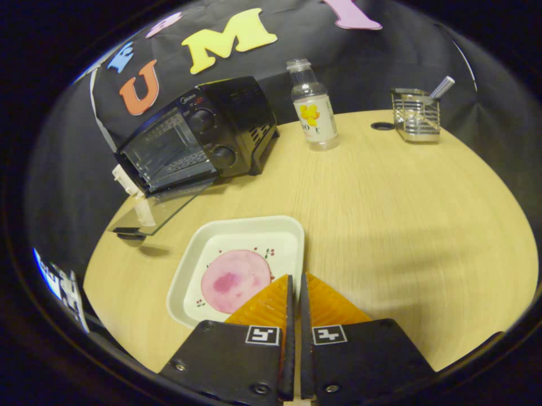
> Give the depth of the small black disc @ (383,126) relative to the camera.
From the viewpoint of this photo, the small black disc @ (383,126) is 31.6 cm away.
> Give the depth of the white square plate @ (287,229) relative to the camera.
From the viewpoint of this photo, the white square plate @ (287,229) is 18.6 cm away.
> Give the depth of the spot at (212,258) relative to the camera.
From the viewpoint of this photo, the spot at (212,258) is 20.0 cm away.
